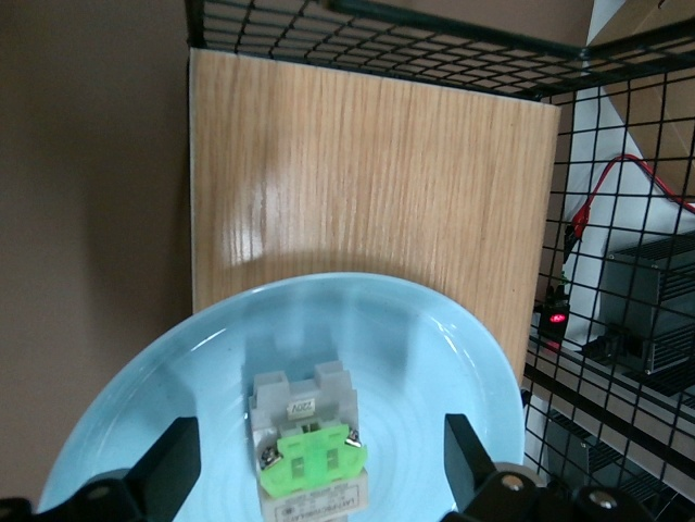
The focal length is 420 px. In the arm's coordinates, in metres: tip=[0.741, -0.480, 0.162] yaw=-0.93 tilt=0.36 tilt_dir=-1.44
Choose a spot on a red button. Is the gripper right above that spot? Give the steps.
Red button: pixel (308, 452)
Going straight down, the gripper lands at: (324, 424)
Offset right in the picture ≈ -0.010 m
Offset up in the picture ≈ 0.002 m
Picture right, in the arm's axes = (cos(yaw), sin(yaw)) = (cos(-0.93), sin(-0.93)) = (0.598, -0.802)
Picture up, in the arm's axes = (-sin(yaw), cos(yaw)) = (0.802, 0.598)
Move = offset right · picture right + offset up · picture up = -0.010 · (0.598, -0.802) + 0.002 · (0.802, 0.598) = (-0.004, 0.009) m
Target = tip + move = (0.741, -0.480) + (-0.004, 0.009) = (0.737, -0.471) m
Distance to move = √((-0.004)² + 0.009²) = 0.010 m
Lined up (within 0.02 m)? 0.010 < 0.02, so yes
